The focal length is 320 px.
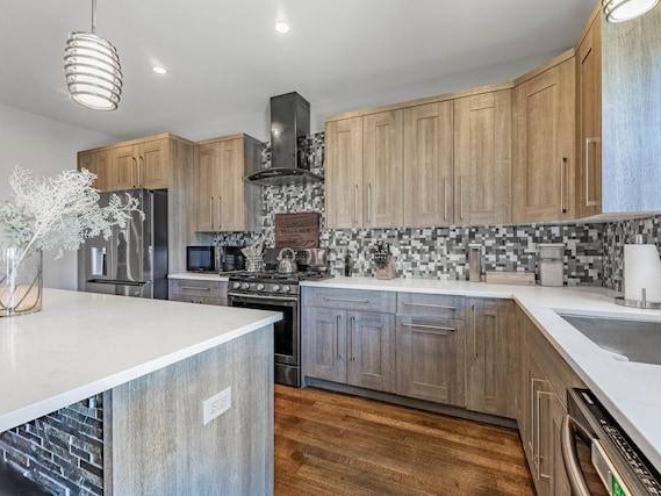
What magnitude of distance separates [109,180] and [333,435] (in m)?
3.88

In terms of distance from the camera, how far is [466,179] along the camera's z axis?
2521 millimetres

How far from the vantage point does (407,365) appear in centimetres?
238

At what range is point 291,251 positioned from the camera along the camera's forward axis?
341cm

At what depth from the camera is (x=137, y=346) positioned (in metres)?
0.94

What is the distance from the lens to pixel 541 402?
138 cm

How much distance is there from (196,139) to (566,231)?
13.4 ft

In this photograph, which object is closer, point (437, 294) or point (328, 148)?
point (437, 294)

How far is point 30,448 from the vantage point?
0.96 metres

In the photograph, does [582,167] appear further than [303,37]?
No

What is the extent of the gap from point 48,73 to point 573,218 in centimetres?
423

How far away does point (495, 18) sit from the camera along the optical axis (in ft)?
6.87

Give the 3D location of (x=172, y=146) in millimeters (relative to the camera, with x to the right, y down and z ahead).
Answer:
(-1739, -1113, 3524)

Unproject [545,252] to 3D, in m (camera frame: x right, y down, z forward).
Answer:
(1.70, 0.04, 2.53)

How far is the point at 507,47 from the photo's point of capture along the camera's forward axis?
243 cm

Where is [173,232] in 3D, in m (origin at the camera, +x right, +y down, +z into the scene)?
(-1.76, -0.17, 3.59)

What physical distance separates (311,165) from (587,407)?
10.0ft

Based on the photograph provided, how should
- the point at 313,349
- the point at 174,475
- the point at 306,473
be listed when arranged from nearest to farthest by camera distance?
the point at 174,475, the point at 306,473, the point at 313,349

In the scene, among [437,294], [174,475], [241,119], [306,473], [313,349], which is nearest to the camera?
[174,475]

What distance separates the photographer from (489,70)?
274cm

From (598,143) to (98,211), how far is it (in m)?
2.43

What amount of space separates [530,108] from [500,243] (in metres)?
1.04
